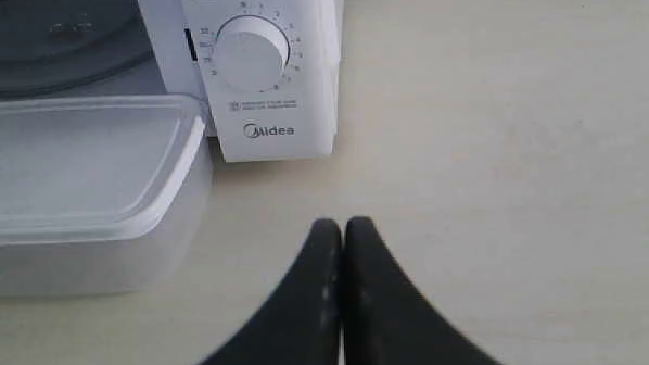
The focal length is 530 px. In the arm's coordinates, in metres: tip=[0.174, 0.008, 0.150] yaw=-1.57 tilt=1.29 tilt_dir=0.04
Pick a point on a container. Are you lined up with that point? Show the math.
Container: pixel (92, 185)
Spot straight below the gripper: below the picture
Gap right in the picture ≈ -0.155 m
Gap up in the picture ≈ 0.148 m
Picture right, in the arm's axes = (cos(yaw), sin(yaw)) = (cos(-1.57), sin(-1.57)) = (0.001, -1.000)
Picture up, in the arm's axes = (-sin(yaw), cos(yaw)) = (1.000, 0.001)
Move = gap right × picture right + gap up × picture up = -0.155 × (0.001, -1.000) + 0.148 × (1.000, 0.001) = (0.148, 0.155) m
New position = tip + move = (0.174, 0.008) + (0.148, 0.155) = (0.322, 0.163) m
Distance to move = √(0.148² + 0.155²) = 0.214 m
Lined up (within 0.02 m)? 0.214 ≥ 0.02, so no
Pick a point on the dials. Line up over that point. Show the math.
Dials: pixel (252, 52)
Spot straight below the gripper: below the picture
Gap right in the picture ≈ -0.062 m
Gap up in the picture ≈ 0.206 m
Picture right, in the arm's axes = (cos(yaw), sin(yaw)) = (cos(-1.57), sin(-1.57)) = (0.001, -1.000)
Picture up, in the arm's axes = (-sin(yaw), cos(yaw)) = (1.000, 0.001)
Move = gap right × picture right + gap up × picture up = -0.062 × (0.001, -1.000) + 0.206 × (1.000, 0.001) = (0.206, 0.062) m
New position = tip + move = (0.174, 0.008) + (0.206, 0.062) = (0.380, 0.070) m
Distance to move = √(0.206² + 0.062²) = 0.215 m
Lined up before the move (within 0.02 m)? 0.215 ≥ 0.02, so no
